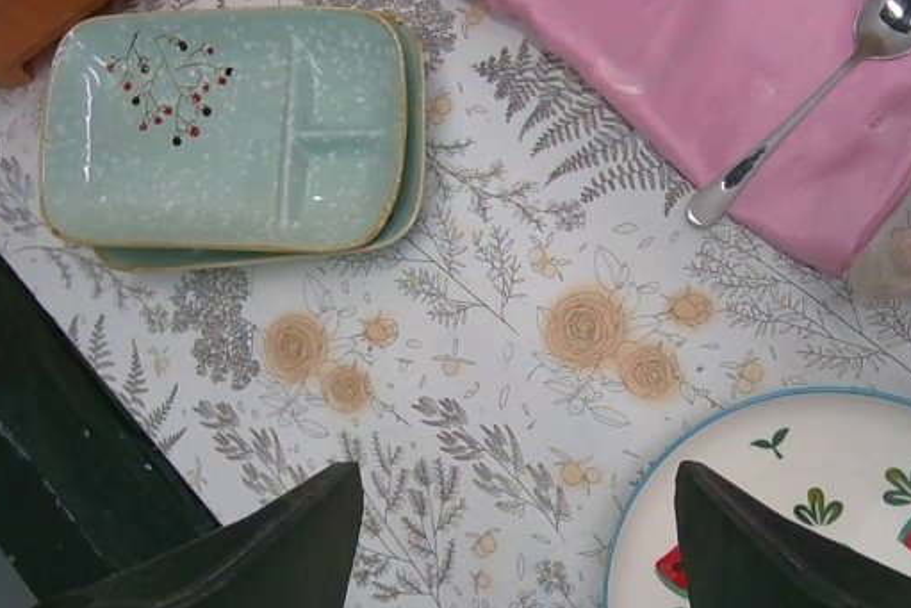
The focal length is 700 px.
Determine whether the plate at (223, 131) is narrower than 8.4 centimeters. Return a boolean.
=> false
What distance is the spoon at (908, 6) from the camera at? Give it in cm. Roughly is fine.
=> 33
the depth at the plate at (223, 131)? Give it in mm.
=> 399
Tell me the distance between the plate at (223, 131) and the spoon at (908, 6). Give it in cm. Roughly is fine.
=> 36
